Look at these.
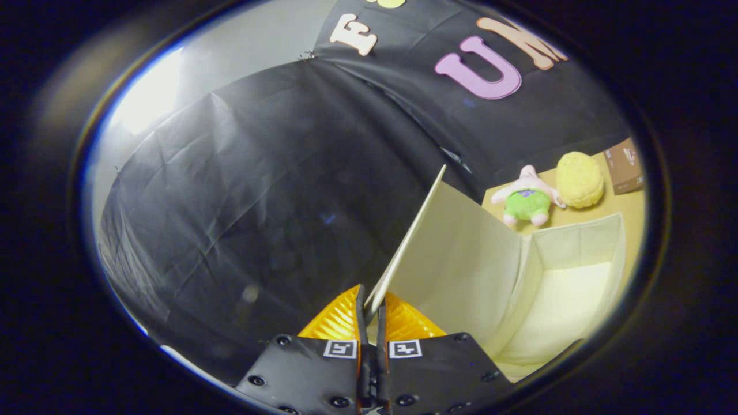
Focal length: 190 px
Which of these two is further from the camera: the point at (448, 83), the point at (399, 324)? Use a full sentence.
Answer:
Of the two, the point at (448, 83) and the point at (399, 324), the farther is the point at (448, 83).
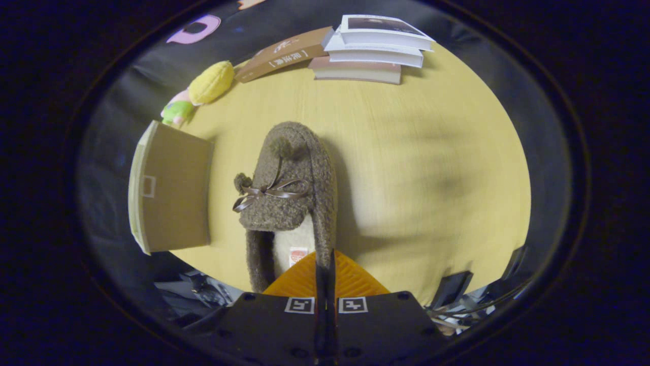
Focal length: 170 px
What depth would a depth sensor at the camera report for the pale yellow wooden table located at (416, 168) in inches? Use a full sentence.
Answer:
Looking through the camera, the pale yellow wooden table located at (416, 168) is about 8.0 in away.
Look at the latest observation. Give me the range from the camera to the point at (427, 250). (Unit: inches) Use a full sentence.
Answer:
Looking through the camera, the point at (427, 250) is about 7.2 in away.
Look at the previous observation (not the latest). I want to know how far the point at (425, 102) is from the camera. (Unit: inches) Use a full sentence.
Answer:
The range from the camera to the point at (425, 102) is 30.3 in.
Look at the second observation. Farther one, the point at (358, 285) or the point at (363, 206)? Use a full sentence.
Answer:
Comparing the point at (358, 285) with the point at (363, 206), the object at greater depth is the point at (363, 206).
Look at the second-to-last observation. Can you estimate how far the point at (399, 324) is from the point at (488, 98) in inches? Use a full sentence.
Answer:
The estimated distance from the point at (399, 324) to the point at (488, 98) is 36.4 in.
